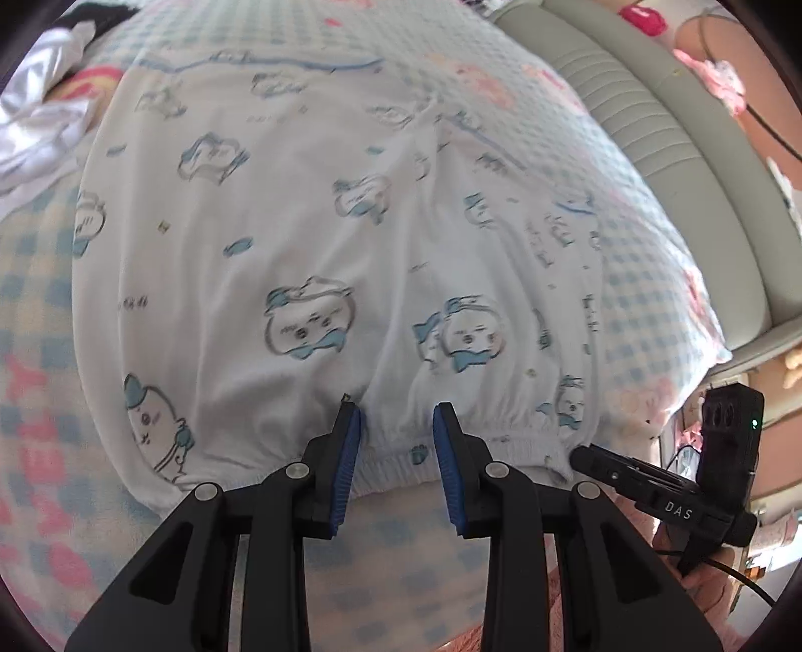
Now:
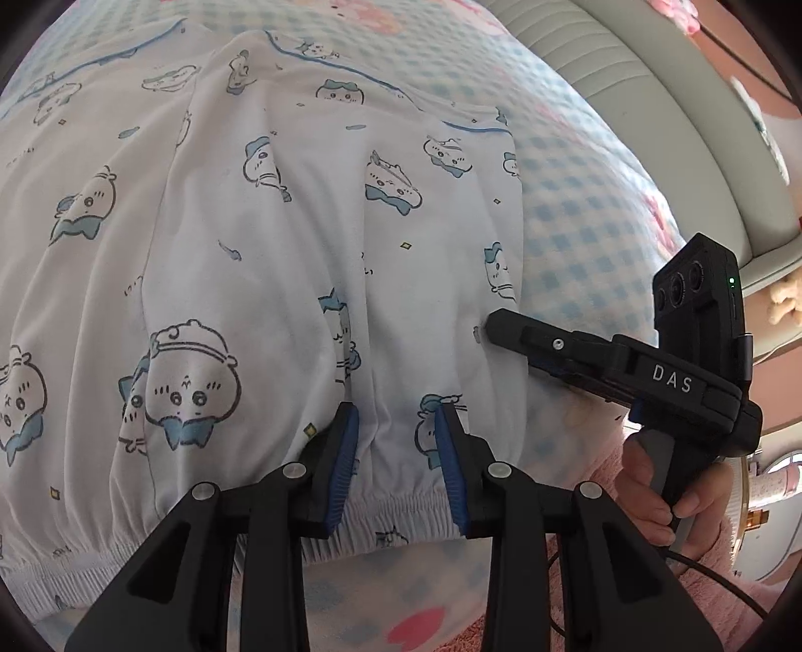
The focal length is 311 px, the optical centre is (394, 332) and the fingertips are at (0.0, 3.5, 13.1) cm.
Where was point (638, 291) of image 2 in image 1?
[673, 343]
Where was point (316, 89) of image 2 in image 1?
[477, 158]
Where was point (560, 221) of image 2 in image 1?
[623, 286]
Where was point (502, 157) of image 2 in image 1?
[590, 234]
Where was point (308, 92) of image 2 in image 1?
[473, 159]
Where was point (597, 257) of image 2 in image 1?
[646, 314]
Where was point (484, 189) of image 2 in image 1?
[581, 257]
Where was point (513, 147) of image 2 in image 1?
[597, 227]
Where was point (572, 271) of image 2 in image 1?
[630, 322]
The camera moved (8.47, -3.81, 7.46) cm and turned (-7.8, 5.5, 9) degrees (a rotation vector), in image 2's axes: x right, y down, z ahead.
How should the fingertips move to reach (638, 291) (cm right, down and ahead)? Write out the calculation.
Match in image 1: (673, 343)
Lens distortion: too large to triangulate
Estimated depth ≈ 22.4 cm
Right of the camera ≈ 23.1 cm
Down from the camera ≈ -3.9 cm
Offset = (right, down, depth) - fingertips = (23.1, -3.9, 22.4) - (0.0, 3.5, 13.1) = (23.1, -7.4, 9.3) cm
Would closing now pinch that exact spot? no
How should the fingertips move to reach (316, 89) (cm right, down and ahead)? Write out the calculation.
Match in image 1: (477, 158)
Lens distortion: too large to triangulate
Estimated depth ≈ 16.5 cm
Right of the camera ≈ -5.5 cm
Down from the camera ≈ -17.2 cm
Offset = (right, down, depth) - fingertips = (-5.5, -17.2, 16.5) - (0.0, 3.5, 13.1) = (-5.5, -20.7, 3.4) cm
Would closing now pinch that exact spot? no
